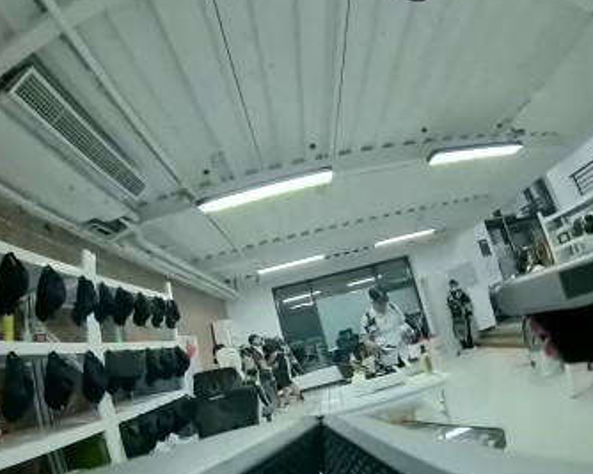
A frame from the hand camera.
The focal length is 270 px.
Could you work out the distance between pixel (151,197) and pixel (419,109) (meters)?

Best guess: 2.65 m.

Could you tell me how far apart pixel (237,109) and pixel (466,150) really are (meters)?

Approximately 2.01 m.

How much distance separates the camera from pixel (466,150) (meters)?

The depth is 2.23 m.

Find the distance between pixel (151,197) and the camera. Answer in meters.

Pixel (151,197) sits about 2.55 m away.

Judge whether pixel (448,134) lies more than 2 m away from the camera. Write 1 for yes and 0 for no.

1

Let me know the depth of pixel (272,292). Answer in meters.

Somewhere near 4.96 m.

